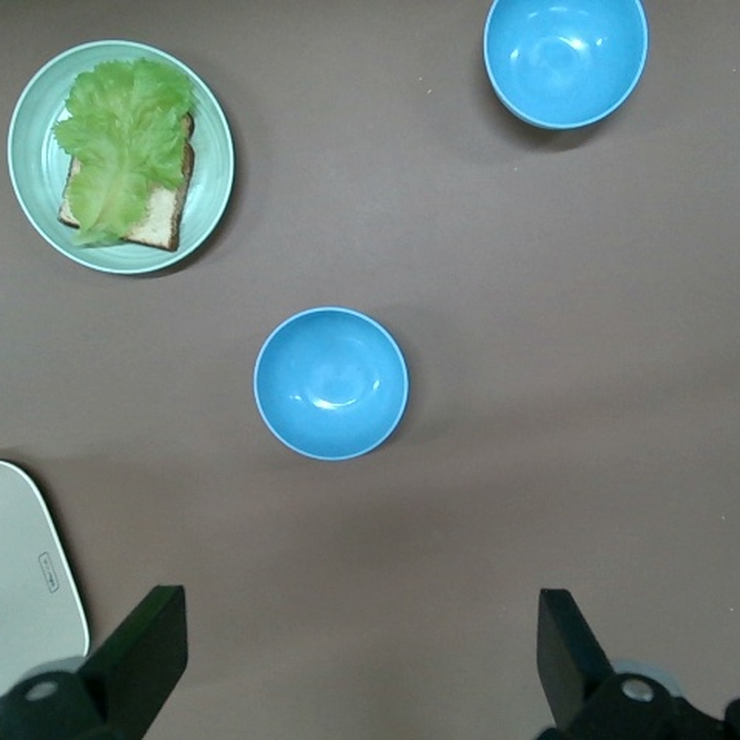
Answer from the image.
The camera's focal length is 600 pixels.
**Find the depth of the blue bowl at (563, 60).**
about 536mm

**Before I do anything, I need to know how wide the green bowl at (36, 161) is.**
about 206mm

